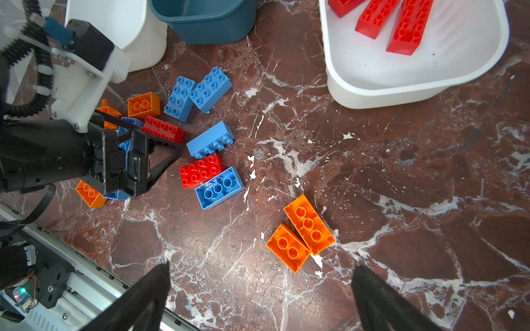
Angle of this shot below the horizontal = 77°
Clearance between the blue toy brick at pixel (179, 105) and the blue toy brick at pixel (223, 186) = 10.6 cm
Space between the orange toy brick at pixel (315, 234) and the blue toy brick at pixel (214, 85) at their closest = 18.8 cm
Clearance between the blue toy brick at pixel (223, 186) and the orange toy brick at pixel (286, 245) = 7.0 cm
